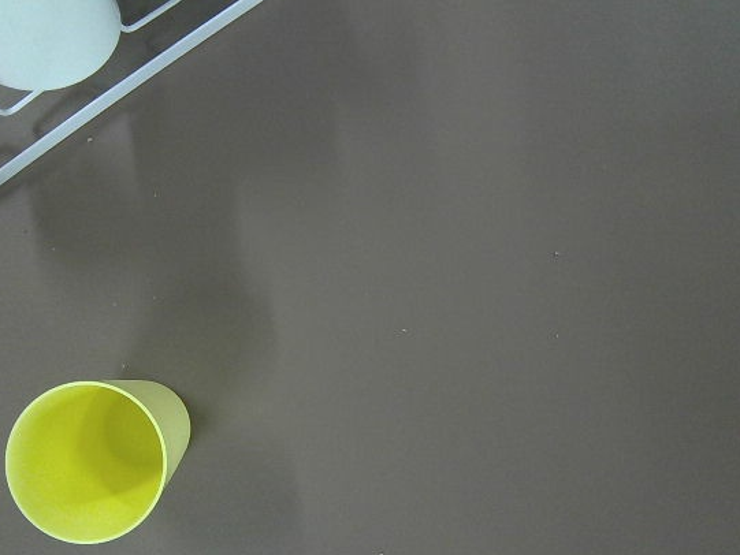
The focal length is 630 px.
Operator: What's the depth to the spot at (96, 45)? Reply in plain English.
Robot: Around 290 millimetres.
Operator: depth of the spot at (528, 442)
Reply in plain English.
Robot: Close to 374 millimetres.
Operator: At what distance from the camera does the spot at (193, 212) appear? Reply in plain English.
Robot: It's 375 millimetres away.
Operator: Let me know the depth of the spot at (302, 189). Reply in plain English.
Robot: Roughly 377 millimetres from the viewpoint.
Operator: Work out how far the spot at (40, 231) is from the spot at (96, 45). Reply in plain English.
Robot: It comes to 135 millimetres.
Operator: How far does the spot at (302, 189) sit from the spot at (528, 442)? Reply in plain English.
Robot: About 200 millimetres, straight-line.
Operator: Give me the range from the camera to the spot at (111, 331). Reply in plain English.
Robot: It's about 371 millimetres away.
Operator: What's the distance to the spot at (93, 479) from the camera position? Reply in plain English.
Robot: About 337 millimetres from the camera.
